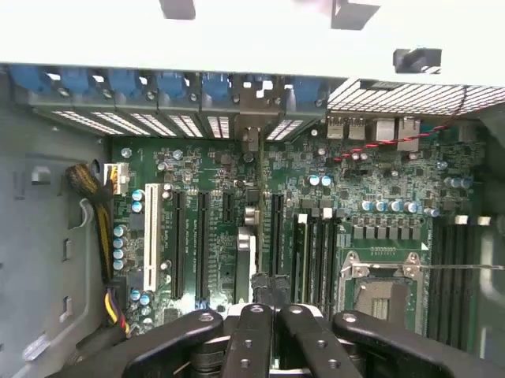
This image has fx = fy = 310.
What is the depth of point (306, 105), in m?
0.153
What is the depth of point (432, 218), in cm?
27.3
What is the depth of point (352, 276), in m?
0.266
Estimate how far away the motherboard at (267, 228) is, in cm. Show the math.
Real size ≈ 27.2 cm
Endpoints: (114, 228), (432, 228)
Apparent size = 432 - 114 = 318 px
Depth = focal length × real size / apparent size = 310 × 27.2 / 318 = 26.5 cm
